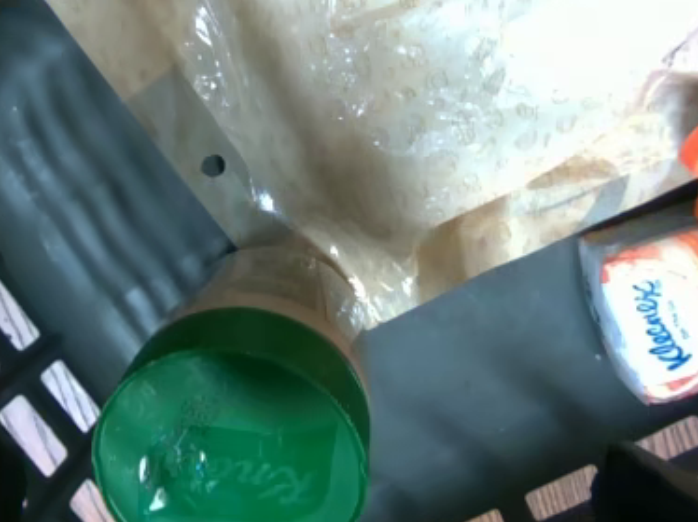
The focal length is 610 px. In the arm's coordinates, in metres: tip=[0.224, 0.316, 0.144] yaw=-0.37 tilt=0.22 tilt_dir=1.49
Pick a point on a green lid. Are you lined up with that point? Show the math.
Green lid: at (232, 427)
Spot straight below the gripper: (312, 355)
Gap right in the image ≈ -0.017 m
Gap up in the image ≈ -0.016 m
Image right, in the arm's axes = (cos(yaw), sin(yaw)) = (cos(-0.37), sin(-0.37)) = (0.932, -0.362)
Image up, in the arm's axes = (-sin(yaw), cos(yaw)) = (0.362, 0.932)
Move = gap right · image right + gap up · image up = -0.017 · (0.932, -0.362) + (-0.016) · (0.362, 0.932) = (-0.022, -0.009) m
Goal = tip + move = (0.224, 0.316) + (-0.022, -0.009) = (0.202, 0.307) m
Length of the move = √((-0.022)² + (-0.009)²) = 0.024 m
Lined up (within 0.02 m)? 0.024 ≥ 0.02, so no
